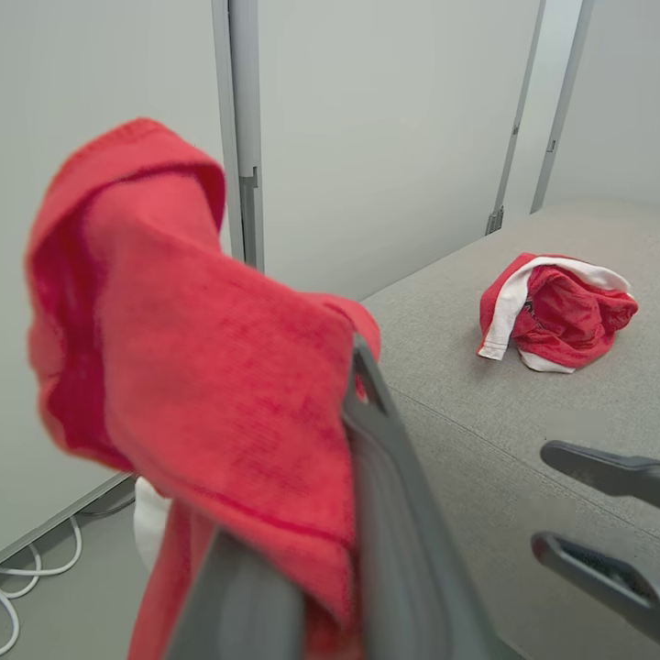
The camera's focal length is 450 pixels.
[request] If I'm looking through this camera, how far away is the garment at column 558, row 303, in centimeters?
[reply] From where the picture was taken, the garment at column 558, row 303 is about 47.6 cm away.
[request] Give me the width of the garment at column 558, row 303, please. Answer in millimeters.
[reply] The real-world width of the garment at column 558, row 303 is close to 125 mm.
